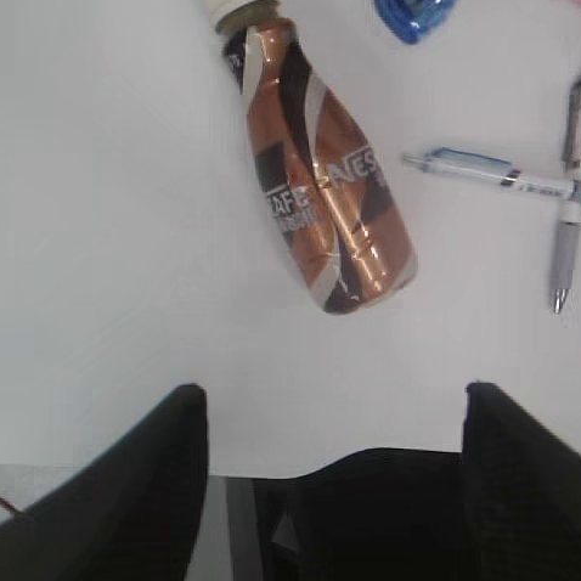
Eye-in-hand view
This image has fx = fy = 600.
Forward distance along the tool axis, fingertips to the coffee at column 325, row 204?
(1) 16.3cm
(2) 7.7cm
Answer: 1
